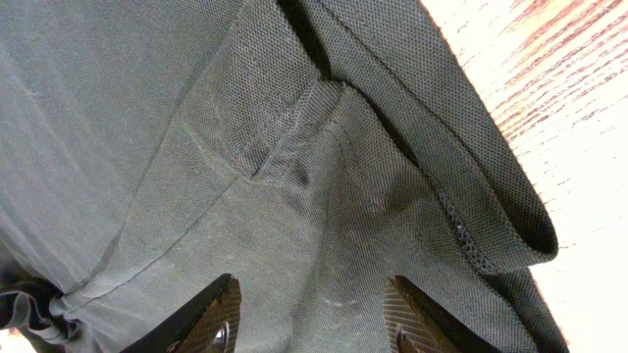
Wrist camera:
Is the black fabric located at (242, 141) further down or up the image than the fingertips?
Up.
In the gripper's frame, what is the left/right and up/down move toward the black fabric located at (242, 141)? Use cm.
2.7 cm left and 3.1 cm up.
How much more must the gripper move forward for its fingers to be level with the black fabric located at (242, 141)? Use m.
Around 0.049 m.
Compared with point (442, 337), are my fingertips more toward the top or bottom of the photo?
Top.
